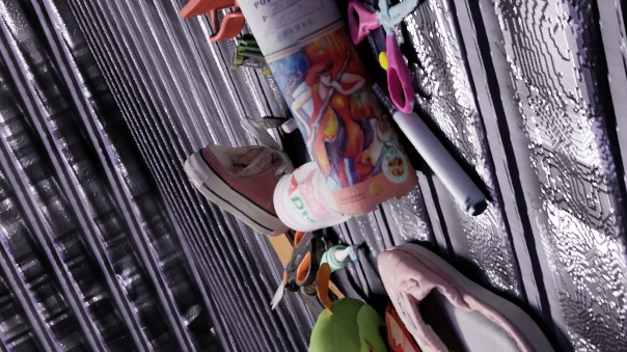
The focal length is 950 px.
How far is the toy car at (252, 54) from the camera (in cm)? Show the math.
Edge pixels: (234, 38), (270, 73)
Actual size parallel to the image plane ≈ 5.0 cm
Size in the image = √((270 − 234)² + (73 − 38)²) = 50 px
Distance = focal length × actual size ÷ size in the image = 950 × 5.0 ÷ 50 = 95.0 cm
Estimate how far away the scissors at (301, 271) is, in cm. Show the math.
Edge pixels: (300, 233), (275, 310)
Actual size parallel to the image plane ≈ 10.4 cm
Size in the image = √((300 − 275)² + (310 − 233)²) = 81 px
Distance = focal length × actual size ÷ size in the image = 950 × 10.4 ÷ 81 = 122.0 cm
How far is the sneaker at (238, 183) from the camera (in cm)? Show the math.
Edge pixels: (208, 144), (281, 234)
Actual size parallel to the image plane ≈ 13.8 cm
Size in the image = √((281 − 208)² + (234 − 144)²) = 116 px
Distance = focal length × actual size ÷ size in the image = 950 × 13.8 ÷ 116 = 113.0 cm
